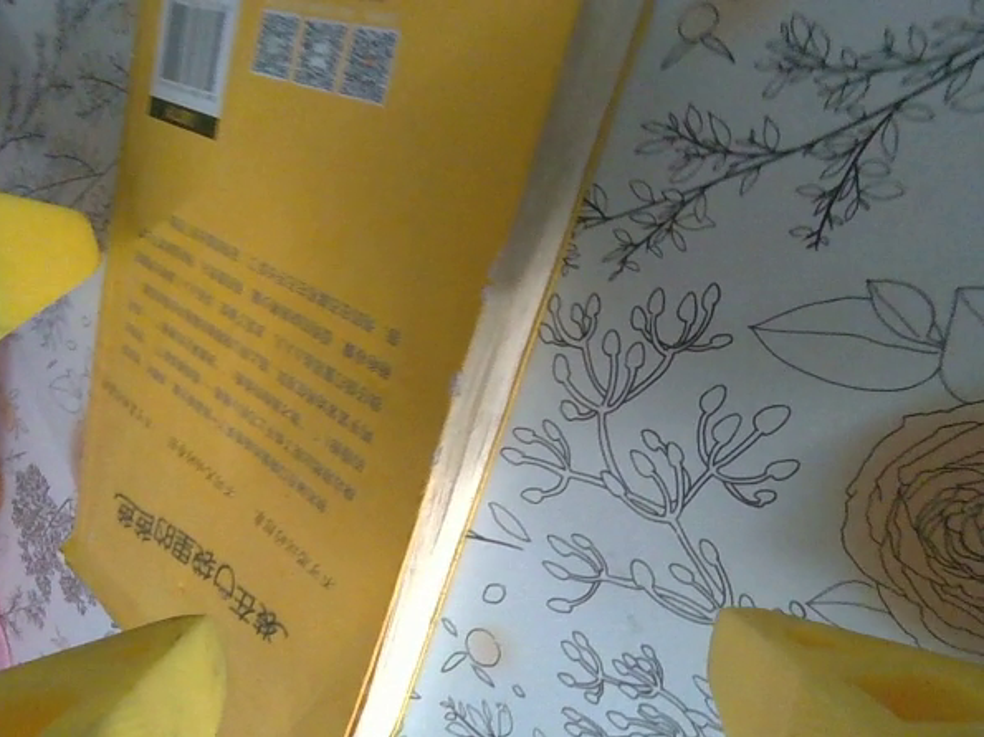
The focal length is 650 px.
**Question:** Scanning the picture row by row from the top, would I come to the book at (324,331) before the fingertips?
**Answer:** Yep.

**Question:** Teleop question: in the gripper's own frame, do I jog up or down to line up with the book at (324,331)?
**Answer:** Up.

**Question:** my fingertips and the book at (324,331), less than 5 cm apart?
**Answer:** Nope.

